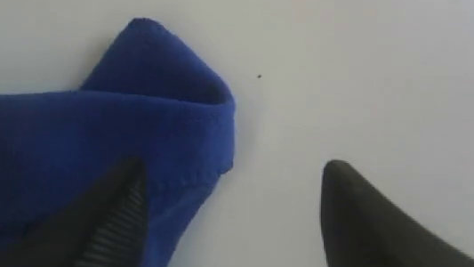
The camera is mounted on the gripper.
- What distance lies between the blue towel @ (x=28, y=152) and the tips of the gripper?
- 9.6 cm
